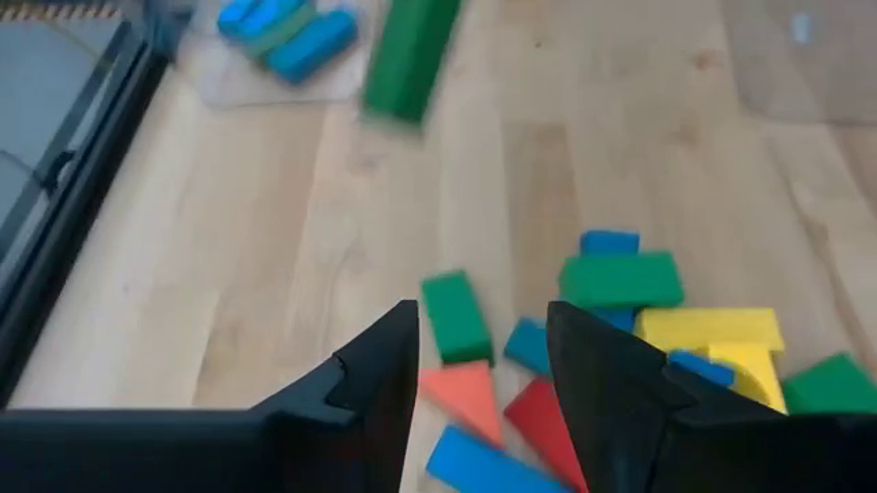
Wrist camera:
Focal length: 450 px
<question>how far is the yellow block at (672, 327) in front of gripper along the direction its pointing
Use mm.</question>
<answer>About 116 mm.</answer>
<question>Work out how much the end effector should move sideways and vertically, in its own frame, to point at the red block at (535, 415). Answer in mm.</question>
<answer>38 mm to the right, then 104 mm down.</answer>
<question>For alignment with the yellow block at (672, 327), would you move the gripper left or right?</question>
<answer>Right.</answer>
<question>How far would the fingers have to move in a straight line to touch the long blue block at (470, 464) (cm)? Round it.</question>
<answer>About 14 cm.</answer>
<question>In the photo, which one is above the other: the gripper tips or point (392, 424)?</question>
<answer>The gripper tips.</answer>
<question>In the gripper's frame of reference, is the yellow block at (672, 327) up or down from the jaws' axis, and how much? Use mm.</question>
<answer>66 mm down.</answer>
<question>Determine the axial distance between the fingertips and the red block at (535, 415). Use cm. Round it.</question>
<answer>About 9 cm.</answer>
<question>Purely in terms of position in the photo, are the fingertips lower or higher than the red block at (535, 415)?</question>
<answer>Higher.</answer>
